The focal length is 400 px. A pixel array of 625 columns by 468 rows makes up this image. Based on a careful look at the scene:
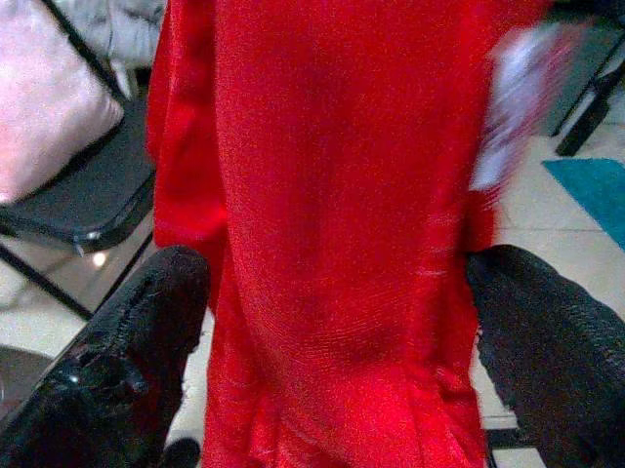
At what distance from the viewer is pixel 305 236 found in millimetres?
92

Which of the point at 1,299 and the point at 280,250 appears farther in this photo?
the point at 1,299

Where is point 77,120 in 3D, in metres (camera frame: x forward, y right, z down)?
(0.671, -0.401, -0.187)

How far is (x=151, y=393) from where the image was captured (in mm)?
67

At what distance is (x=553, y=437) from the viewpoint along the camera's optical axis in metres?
0.069

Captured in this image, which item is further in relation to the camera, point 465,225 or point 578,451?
point 465,225

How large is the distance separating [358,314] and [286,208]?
0.031 meters

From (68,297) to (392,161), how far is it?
33.84 inches

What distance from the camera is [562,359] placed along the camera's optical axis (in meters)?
0.068

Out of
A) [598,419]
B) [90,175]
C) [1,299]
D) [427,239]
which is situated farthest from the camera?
[1,299]

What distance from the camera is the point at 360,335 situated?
9.7 centimetres

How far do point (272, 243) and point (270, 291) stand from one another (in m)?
0.012

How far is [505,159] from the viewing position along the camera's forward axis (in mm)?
83

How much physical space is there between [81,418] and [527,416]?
7.9 cm

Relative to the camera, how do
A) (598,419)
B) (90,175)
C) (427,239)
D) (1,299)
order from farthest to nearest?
(1,299), (90,175), (427,239), (598,419)

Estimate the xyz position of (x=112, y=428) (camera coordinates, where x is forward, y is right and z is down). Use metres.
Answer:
(0.061, -0.031, 0.031)

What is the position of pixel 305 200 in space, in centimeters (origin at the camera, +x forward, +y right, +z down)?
(8.6, -0.1, -0.6)

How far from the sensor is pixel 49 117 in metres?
0.627

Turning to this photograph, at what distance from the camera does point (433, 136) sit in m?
0.078

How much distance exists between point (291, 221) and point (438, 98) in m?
0.040

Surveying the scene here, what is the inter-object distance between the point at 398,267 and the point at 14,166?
702 mm

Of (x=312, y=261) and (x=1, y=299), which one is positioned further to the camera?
(x=1, y=299)

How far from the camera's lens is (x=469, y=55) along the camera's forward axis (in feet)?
0.233
